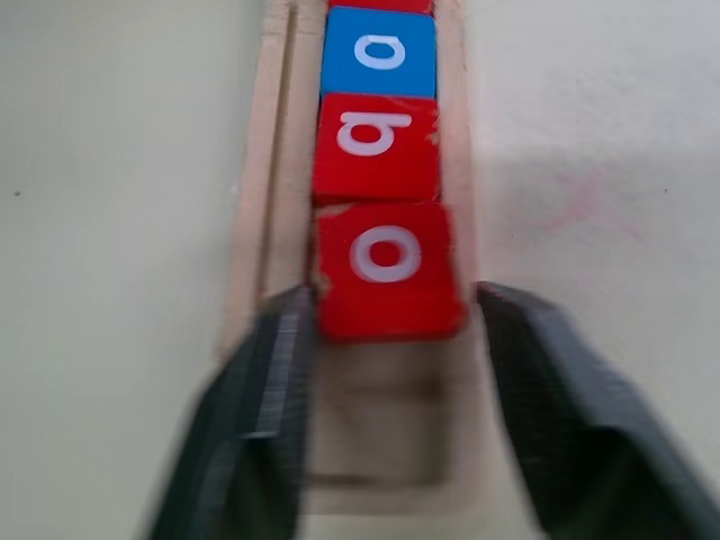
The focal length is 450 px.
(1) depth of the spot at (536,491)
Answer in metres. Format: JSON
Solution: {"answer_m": 0.071}
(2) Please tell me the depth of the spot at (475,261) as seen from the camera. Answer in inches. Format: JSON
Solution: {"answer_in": 4.2}
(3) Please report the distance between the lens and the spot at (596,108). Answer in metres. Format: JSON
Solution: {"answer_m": 0.127}
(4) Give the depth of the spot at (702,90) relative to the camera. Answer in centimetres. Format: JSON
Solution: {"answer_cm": 13.0}
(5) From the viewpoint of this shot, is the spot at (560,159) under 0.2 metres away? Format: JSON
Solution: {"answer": true}
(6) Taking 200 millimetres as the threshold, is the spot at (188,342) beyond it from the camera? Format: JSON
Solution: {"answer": false}
